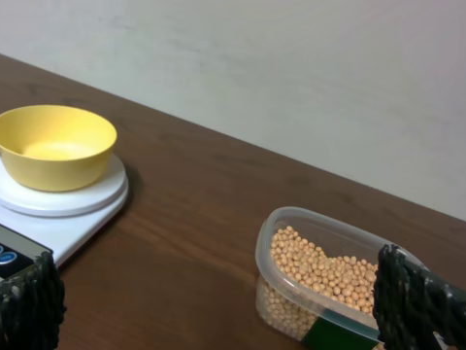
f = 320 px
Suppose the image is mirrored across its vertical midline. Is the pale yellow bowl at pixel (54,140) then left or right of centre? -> right
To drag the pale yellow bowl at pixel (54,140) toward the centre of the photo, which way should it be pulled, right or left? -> right
